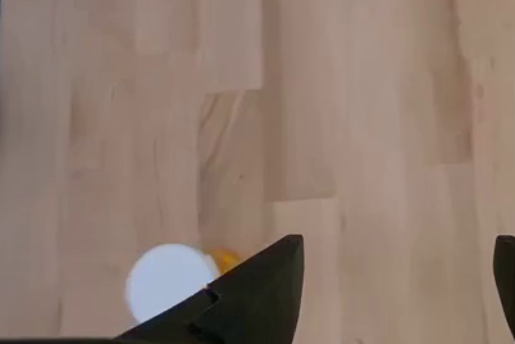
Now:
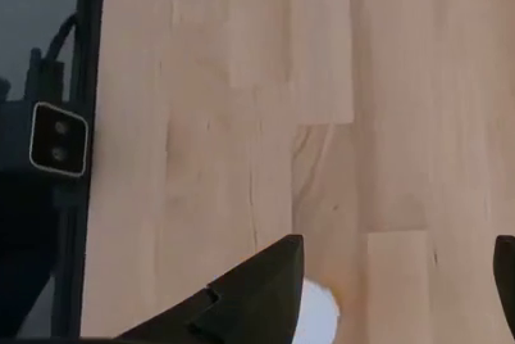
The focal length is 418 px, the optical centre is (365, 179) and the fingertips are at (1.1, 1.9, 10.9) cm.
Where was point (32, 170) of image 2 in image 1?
out of view
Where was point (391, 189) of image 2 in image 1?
[299, 156]
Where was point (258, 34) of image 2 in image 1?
[165, 0]
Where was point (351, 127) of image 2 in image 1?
[260, 94]
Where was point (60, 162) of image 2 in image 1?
out of view
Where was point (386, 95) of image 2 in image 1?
[296, 60]
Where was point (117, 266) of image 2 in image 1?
[18, 245]
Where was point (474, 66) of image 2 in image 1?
[387, 28]
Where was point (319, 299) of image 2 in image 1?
[194, 263]
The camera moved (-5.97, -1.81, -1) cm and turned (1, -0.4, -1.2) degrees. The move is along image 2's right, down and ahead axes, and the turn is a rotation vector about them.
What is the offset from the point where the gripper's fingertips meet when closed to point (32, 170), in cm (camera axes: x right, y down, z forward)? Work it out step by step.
In image 1: out of view, so can't triangulate
Estimated depth ≈ 24.8 cm
Right of the camera ≈ -20.0 cm
Down from the camera ≈ -0.6 cm
Offset = (right, down, depth) - fingertips = (-20.0, -0.6, 24.8) - (1.1, 1.9, 10.9) = (-21.1, -2.5, 13.9) cm
Would closing now pinch that exact spot? no
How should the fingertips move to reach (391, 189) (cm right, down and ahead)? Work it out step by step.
In image 1: (299, 156)
Lens distortion: small
Without the rotation = (299, 156) rotated by (-1, 0.4, 1.2) degrees = (302, 162)
Disparity in x = 302 - 391 = -89 px
Pixels from centre = 302 - 365 = -63 px
Depth = (focal length × move right - pixels from centre × move ahead) / disparity = (418 × (-5.97) - (-63) × (-1)) / (-89) = (-2495.46 - 63) / (-89) = -2558.46 / (-89) = 28.7 cm
Right of the camera = (x - centre x) × depth / focal length = (391 - 365) × 28.7 / 418 = 1.8 cm
Down from the camera = (y - centre y) × depth / focal length = (189 - 179) × 28.7 / 418 = 0.7 cm
Offset = (right, down, depth) - fingertips = (1.8, 0.7, 28.7) - (1.1, 1.9, 10.9) = (0.7, -1.2, 17.8) cm
Would closing now pinch that exact spot? no
